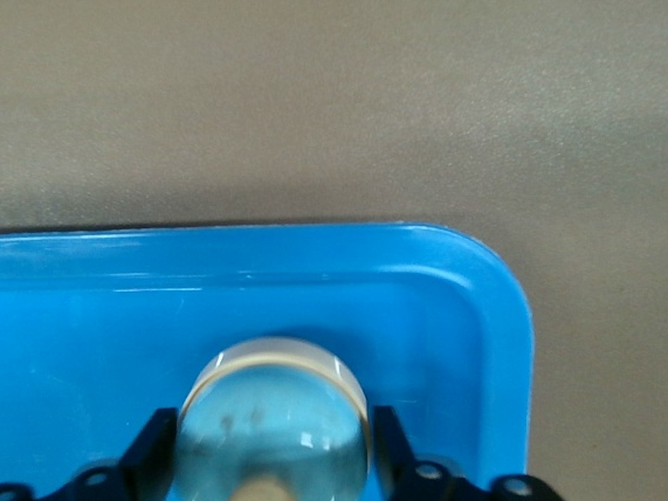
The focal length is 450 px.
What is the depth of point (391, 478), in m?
0.121
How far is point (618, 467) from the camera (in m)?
0.170
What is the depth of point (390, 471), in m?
0.122
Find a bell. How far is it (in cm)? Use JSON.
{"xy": [274, 426], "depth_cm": 12.3}
